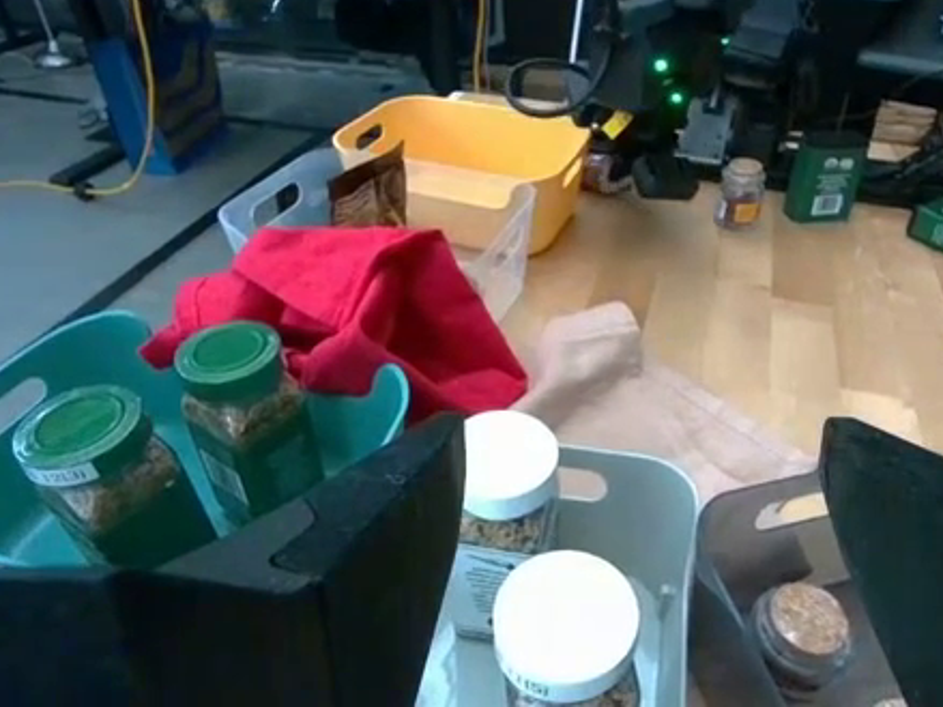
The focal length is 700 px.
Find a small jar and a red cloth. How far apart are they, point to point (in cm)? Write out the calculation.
Small jar: pixel (566, 598), depth ≈ 22.1 cm
Red cloth: pixel (366, 297), depth ≈ 37.9 cm
Difference across the image ≈ 14.9 cm
Depth difference = 37.9 − 22.1 = 15.8 cm
Straight-line distance = √(difference across the image² + depth difference²) = √(14.9² + 15.8²) = 21.7 cm
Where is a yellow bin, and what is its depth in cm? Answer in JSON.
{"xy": [484, 149], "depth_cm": 69.6}
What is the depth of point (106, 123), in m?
3.219
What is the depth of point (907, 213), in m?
0.721
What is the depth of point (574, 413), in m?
0.440
